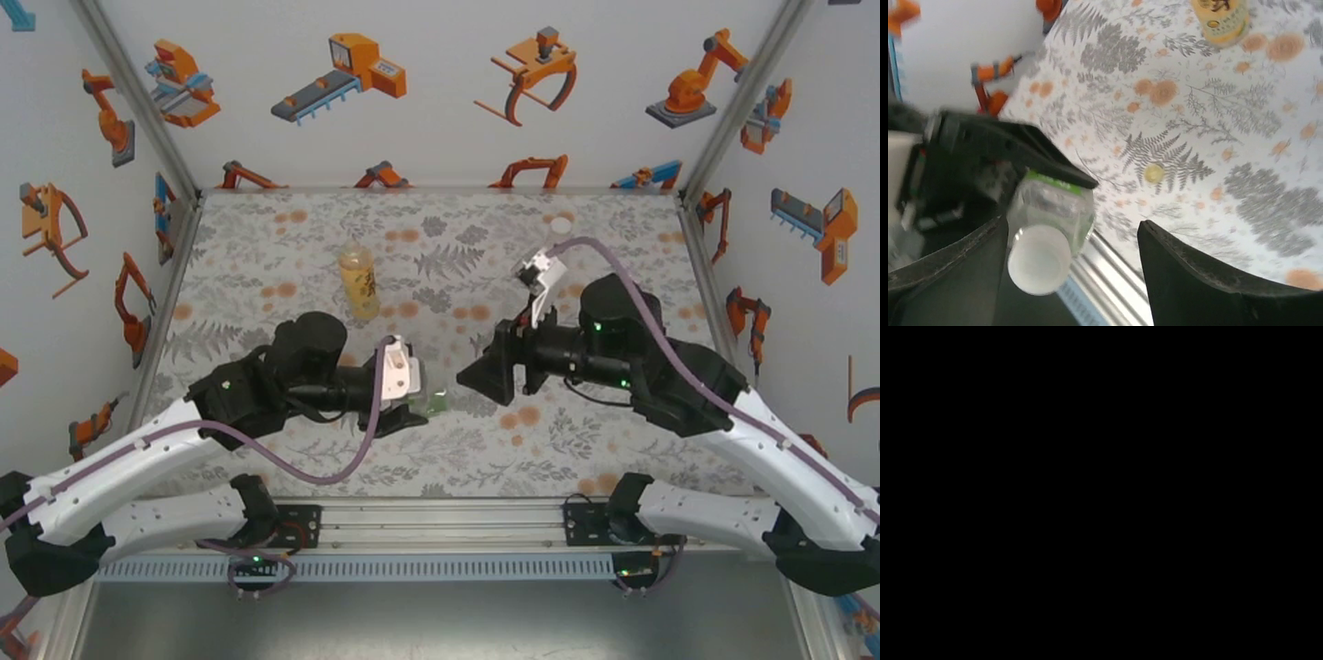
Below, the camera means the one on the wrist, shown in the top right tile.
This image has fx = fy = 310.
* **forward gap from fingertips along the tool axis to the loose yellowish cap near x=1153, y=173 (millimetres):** 249
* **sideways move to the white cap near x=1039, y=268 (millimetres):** left: 17
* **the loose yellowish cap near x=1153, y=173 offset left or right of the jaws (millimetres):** right: 125
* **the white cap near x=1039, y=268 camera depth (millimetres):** 156
